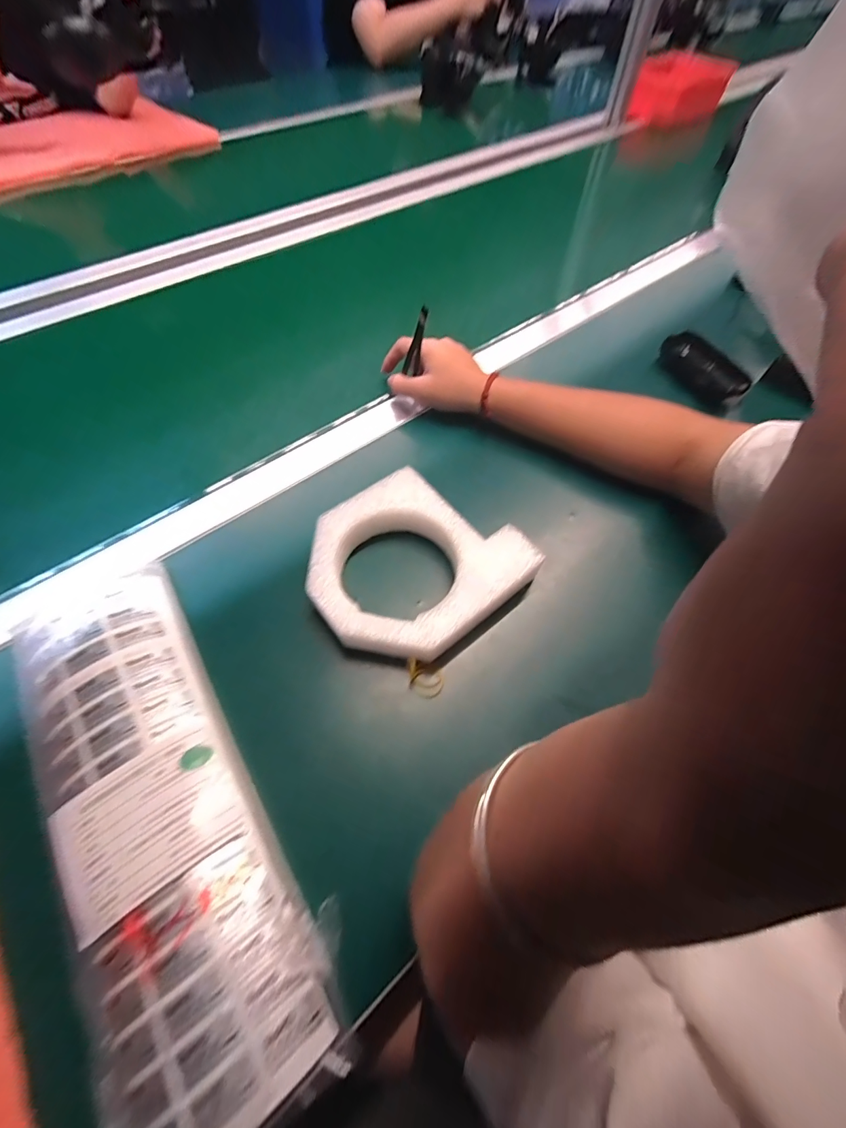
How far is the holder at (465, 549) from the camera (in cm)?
34.2
